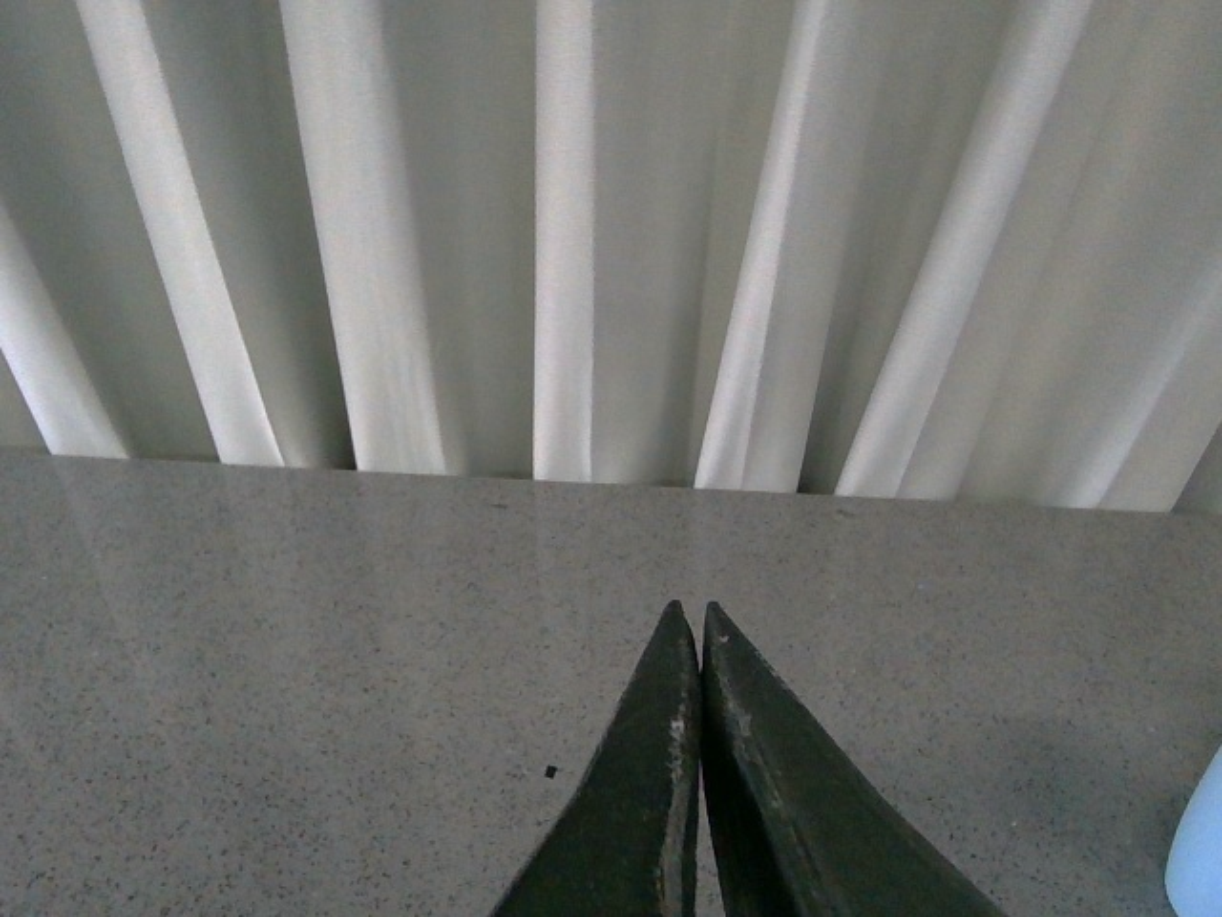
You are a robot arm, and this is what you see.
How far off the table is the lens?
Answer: About 13.6 inches.
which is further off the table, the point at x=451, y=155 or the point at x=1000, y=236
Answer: The point at x=451, y=155.
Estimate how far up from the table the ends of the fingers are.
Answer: About 10.8 inches.
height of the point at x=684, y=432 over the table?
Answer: About 1.5 inches.
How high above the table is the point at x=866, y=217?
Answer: About 9.0 inches.
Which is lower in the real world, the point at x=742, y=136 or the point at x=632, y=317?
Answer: The point at x=632, y=317.
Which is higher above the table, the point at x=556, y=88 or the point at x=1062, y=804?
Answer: The point at x=556, y=88.
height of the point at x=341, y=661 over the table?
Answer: About 0.0 inches.
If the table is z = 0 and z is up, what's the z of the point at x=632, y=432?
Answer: About 2.0 inches.
